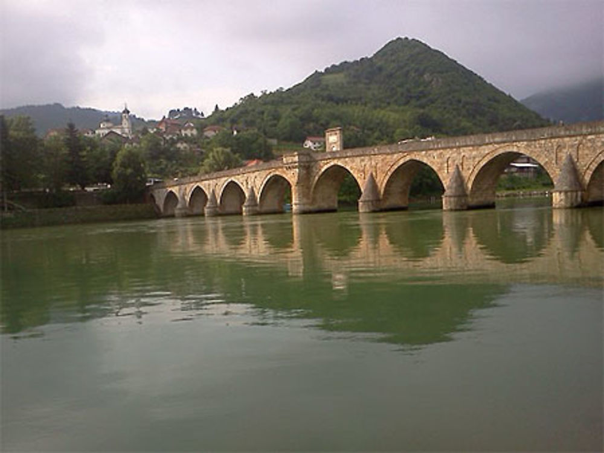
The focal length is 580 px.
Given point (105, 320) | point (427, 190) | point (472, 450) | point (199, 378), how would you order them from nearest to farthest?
1. point (472, 450)
2. point (199, 378)
3. point (105, 320)
4. point (427, 190)

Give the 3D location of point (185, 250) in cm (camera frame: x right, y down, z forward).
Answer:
(-355, 74, 1758)

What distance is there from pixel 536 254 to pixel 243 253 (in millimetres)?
7364

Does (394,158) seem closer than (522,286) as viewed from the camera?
No

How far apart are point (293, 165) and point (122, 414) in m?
41.2

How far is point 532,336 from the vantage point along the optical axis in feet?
18.5

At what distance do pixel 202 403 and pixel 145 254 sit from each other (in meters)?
13.2

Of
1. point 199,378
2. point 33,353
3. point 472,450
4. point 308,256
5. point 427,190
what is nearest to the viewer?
point 472,450

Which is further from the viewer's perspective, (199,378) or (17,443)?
(199,378)

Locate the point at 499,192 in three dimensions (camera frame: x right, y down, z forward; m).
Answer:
(23.76, -4.14, 69.12)

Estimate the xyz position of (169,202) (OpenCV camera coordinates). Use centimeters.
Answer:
(-1616, -287, 7012)

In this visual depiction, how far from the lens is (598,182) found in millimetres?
27781

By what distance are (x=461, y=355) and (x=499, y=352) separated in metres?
0.36

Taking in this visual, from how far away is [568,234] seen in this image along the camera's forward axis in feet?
49.7

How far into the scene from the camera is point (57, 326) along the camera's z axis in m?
7.50

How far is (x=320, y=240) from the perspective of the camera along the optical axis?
60.0 feet

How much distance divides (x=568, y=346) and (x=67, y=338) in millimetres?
5420

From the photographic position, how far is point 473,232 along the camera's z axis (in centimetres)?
1762

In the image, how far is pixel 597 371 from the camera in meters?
4.55

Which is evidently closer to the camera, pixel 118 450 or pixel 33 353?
pixel 118 450

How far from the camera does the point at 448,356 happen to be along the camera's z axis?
513 cm

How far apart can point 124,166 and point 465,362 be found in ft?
218

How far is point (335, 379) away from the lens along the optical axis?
15.5ft
